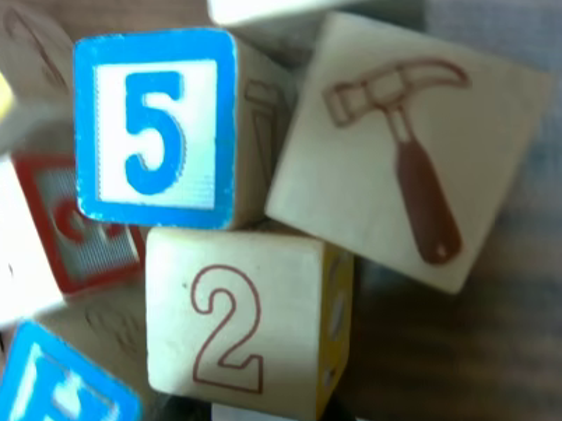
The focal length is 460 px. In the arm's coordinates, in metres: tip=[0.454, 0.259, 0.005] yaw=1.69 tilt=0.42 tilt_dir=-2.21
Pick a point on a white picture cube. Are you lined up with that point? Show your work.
White picture cube: pixel (248, 290)
Where the gripper would land: (280, 378)
Offset right in the picture ≈ 0.003 m
Offset up in the picture ≈ 0.029 m
Picture right, in the arm's axes = (cos(yaw), sin(yaw)) = (cos(1.69), sin(1.69)) = (-0.119, 0.993)
Picture up, in the arm's axes = (-sin(yaw), cos(yaw)) = (-0.993, -0.119)
Move = offset right * picture right + offset up * picture up = 0.003 * (-0.119, 0.993) + 0.029 * (-0.993, -0.119) = (-0.029, 0.000) m
New position = tip + move = (0.454, 0.259) + (-0.029, 0.000) = (0.425, 0.259) m
Length of the move = sqrt((-0.029)^2 + 0.000^2) = 0.029 m
Lined up (within 0.02 m)? 0.029 >= 0.02, so no
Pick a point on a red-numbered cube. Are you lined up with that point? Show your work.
Red-numbered cube: pixel (21, 253)
Where the gripper would land: (280, 378)
Offset right in the picture ≈ -0.045 m
Offset up in the picture ≈ 0.031 m
Picture right, in the arm's axes = (cos(yaw), sin(yaw)) = (cos(1.69), sin(1.69)) = (-0.119, 0.993)
Picture up, in the arm's axes = (-sin(yaw), cos(yaw)) = (-0.993, -0.119)
Move = offset right * picture right + offset up * picture up = -0.045 * (-0.119, 0.993) + 0.031 * (-0.993, -0.119) = (-0.025, -0.048) m
New position = tip + move = (0.454, 0.259) + (-0.025, -0.048) = (0.429, 0.211) m
Length of the move = sqrt((-0.025)^2 + (-0.048)^2) = 0.054 m
Lined up (within 0.02 m)? 0.054 >= 0.02, so no
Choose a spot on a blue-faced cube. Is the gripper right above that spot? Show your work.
Blue-faced cube: pixel (182, 94)
Where the gripper would land: (280, 378)
Offset right in the picture ≈ -0.007 m
Offset up in the picture ≈ 0.058 m
Picture right, in the arm's axes = (cos(yaw), sin(yaw)) = (cos(1.69), sin(1.69)) = (-0.119, 0.993)
Picture up, in the arm's axes = (-sin(yaw), cos(yaw)) = (-0.993, -0.119)
Move = offset right * picture right + offset up * picture up = -0.007 * (-0.119, 0.993) + 0.058 * (-0.993, -0.119) = (-0.057, -0.014) m
New position = tip + move = (0.454, 0.259) + (-0.057, -0.014) = (0.397, 0.245) m
Length of the move = sqrt((-0.057)^2 + (-0.014)^2) = 0.059 m
Lined up (within 0.02 m)? 0.059 >= 0.02, so no
